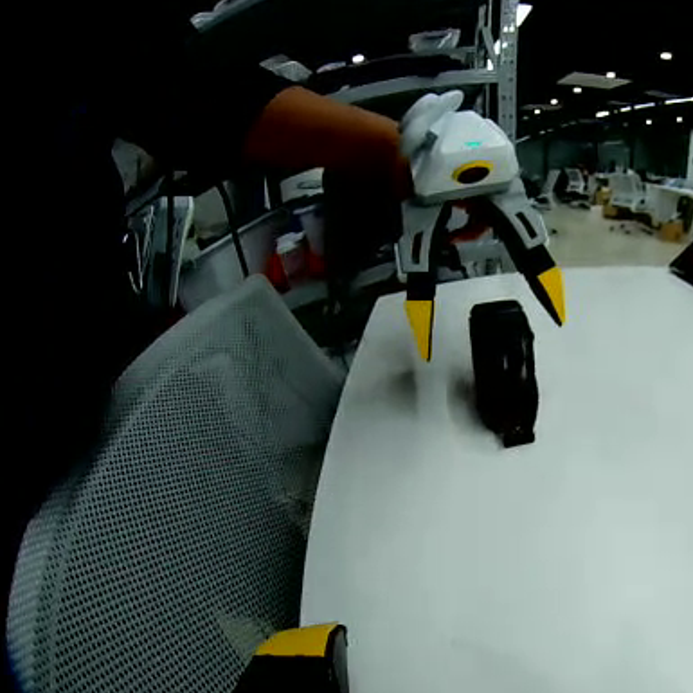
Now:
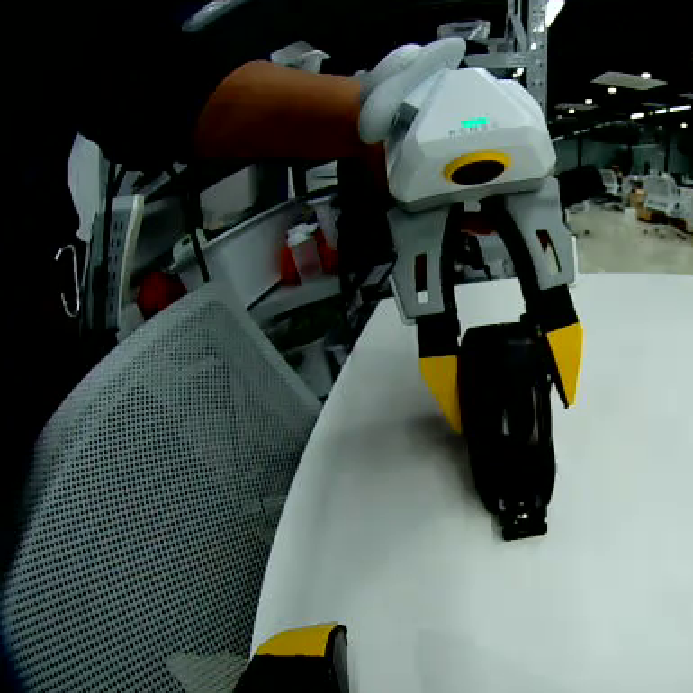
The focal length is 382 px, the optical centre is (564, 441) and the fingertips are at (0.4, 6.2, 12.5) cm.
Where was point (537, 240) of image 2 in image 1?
[517, 219]
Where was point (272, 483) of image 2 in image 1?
[306, 445]
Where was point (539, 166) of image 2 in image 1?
[509, 172]
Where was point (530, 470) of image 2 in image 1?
[522, 399]
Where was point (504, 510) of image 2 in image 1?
[504, 431]
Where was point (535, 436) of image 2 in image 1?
[524, 374]
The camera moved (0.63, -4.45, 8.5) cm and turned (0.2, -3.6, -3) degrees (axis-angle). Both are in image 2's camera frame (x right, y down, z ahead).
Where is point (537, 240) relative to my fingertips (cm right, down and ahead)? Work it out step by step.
Match in image 1: (517, 219)
Lens distortion: too large to triangulate
Depth by eye: about 18.2 cm
Right of the camera: about -1.4 cm
Down from the camera: about -10.6 cm
Offset = (right, down, depth) - fingertips = (-1.4, -10.6, 18.2) - (0.4, 6.2, 12.5) = (-1.8, -16.8, 5.7) cm
Between the fingers? no
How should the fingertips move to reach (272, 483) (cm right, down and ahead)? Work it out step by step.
Match in image 1: (306, 445)
Lens distortion: too large to triangulate
Depth by eye: about 23.9 cm
Right of the camera: about -23.3 cm
Down from the camera: about 3.3 cm
Offset = (right, down, depth) - fingertips = (-23.3, 3.3, 23.9) - (0.4, 6.2, 12.5) = (-23.7, -2.9, 11.4) cm
Between the fingers? no
